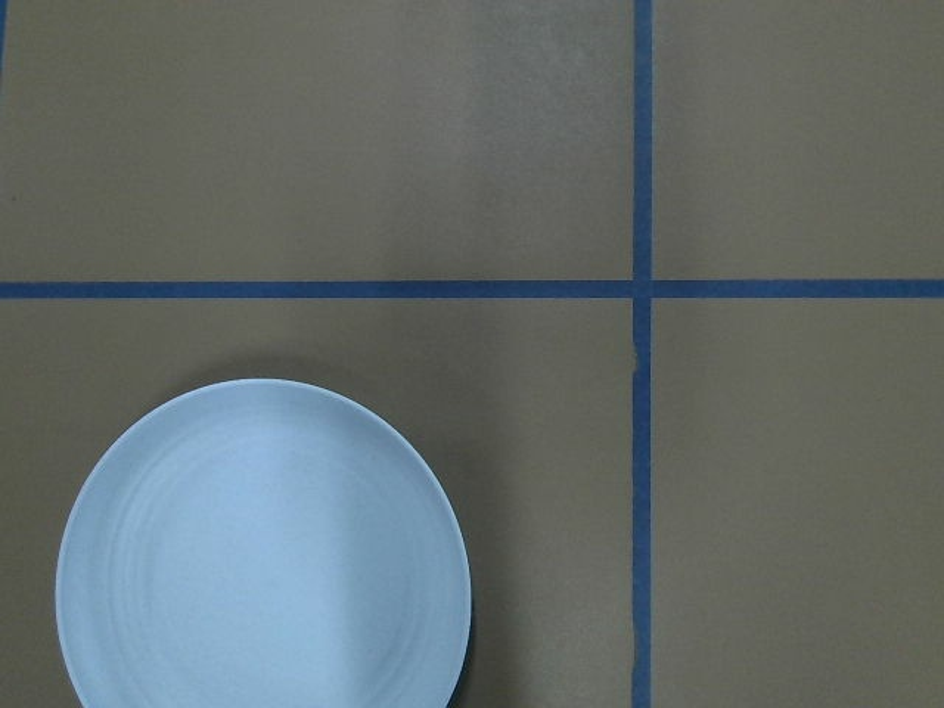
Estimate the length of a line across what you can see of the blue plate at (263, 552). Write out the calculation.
Real size ≈ 22.5 cm
Opposite edges: (62, 543), (462, 543)
Size in the image = 462 - 62 = 400 px
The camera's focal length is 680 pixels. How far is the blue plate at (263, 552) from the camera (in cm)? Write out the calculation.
Depth = focal length * real size / size in the image = 680 * 22.5 / 400 = 38.2 cm
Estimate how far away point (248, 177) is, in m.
0.406
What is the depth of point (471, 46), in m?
0.399
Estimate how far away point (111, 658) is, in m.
0.383
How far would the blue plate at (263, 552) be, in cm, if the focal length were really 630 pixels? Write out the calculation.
Depth = focal length * real size / size in the image = 630 * 22.5 / 400 = 35.4 cm
